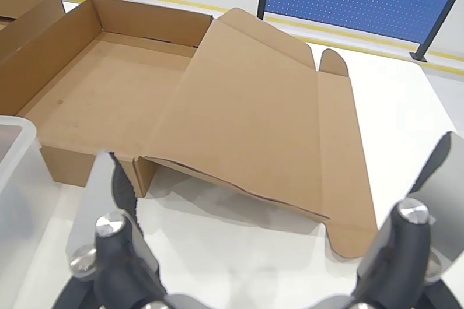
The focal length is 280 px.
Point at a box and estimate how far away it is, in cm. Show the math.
Position in the image: (230, 102)
Endpoints: (6, 57), (362, 151)
Span in pixels = √((362 − 6)² + (151 − 57)²) = 368 px
True span ≈ 47.7 cm
Depth = focal length × true span ÷ span in pixels = 280 × 47.7 ÷ 368 = 36.3 cm
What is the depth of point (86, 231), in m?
0.084
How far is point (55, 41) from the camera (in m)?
0.396
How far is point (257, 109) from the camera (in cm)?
36.2
